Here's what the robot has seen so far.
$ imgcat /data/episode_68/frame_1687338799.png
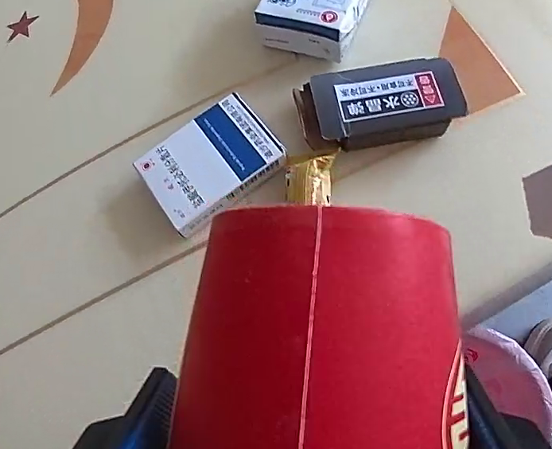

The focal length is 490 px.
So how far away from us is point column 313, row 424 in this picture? about 7.3 cm
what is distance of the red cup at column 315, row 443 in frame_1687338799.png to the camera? about 7.2 cm
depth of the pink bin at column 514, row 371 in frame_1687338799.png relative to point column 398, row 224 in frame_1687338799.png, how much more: about 38.8 cm
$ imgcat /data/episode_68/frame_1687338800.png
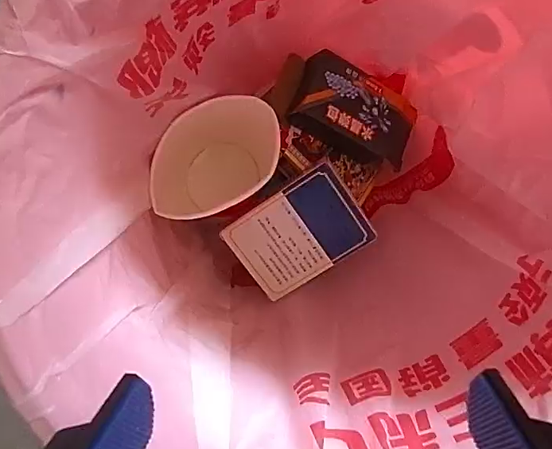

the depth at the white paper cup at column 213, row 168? about 27.3 cm
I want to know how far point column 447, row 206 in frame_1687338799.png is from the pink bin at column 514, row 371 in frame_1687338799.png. about 27.8 cm
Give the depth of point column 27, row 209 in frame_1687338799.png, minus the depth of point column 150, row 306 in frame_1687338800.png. 12.4 cm
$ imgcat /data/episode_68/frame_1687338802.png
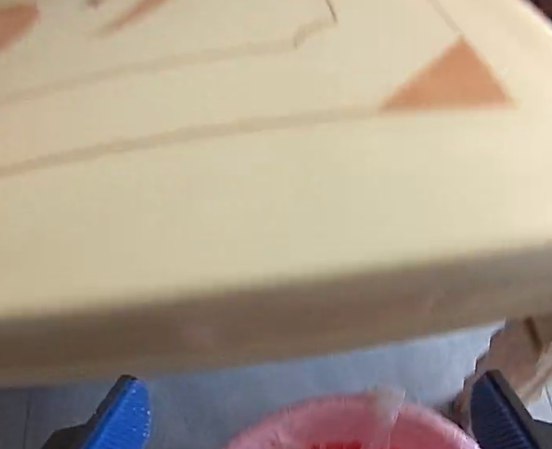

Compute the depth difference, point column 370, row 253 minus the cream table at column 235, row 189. about -3.5 cm
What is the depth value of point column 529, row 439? about 8.0 cm
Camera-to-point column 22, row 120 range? about 34.4 cm
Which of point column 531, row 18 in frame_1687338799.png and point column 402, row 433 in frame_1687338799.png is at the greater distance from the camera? point column 531, row 18 in frame_1687338799.png
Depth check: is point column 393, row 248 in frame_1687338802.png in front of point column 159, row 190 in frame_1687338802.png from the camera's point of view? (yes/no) yes
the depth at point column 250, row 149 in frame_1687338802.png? about 29.0 cm
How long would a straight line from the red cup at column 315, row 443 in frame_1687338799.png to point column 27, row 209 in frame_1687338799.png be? about 33.9 cm
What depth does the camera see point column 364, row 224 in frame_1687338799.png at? about 8.2 cm
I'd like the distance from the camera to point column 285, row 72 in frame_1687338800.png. about 32.1 cm
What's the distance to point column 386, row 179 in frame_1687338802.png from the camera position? about 26.6 cm
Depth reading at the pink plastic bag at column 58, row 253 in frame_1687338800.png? about 15.2 cm
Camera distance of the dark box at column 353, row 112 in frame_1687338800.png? about 32.2 cm
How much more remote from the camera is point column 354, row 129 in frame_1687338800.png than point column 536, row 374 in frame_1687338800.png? about 13.1 cm
